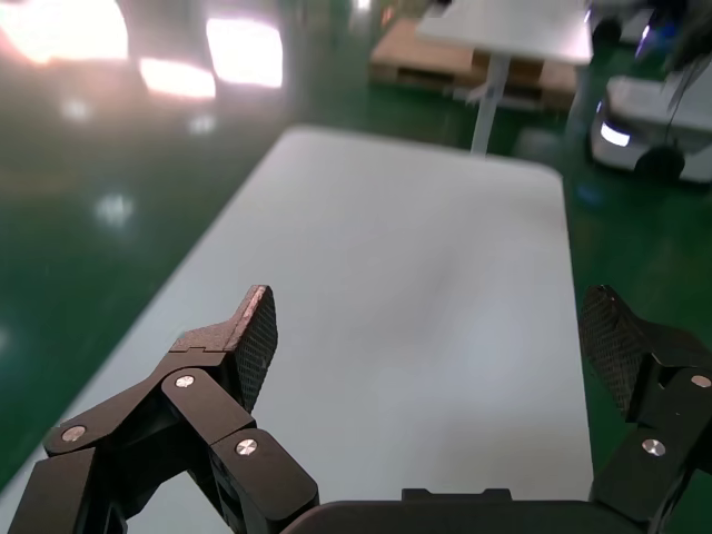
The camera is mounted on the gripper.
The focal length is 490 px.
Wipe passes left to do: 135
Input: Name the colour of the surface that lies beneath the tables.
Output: Green, the shiny floor
Input: What's the depth to the spot at column 537, row 298?
Output: 68.5 centimetres.
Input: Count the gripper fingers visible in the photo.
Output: Two gripper fingers are visible.
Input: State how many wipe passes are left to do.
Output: 135 wipe passes
Input: Which is the more distant of the spot at column 319, row 251 and the spot at column 381, row 393?
Output: The spot at column 319, row 251.
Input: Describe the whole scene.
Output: A black two-fingered gripper is held open over an empty white tabletop with rounded corners. Around it is a shiny green floor with bright reflections. In the blurry background are another white table, something like a wooden pallet, and pale wheeled equipment.
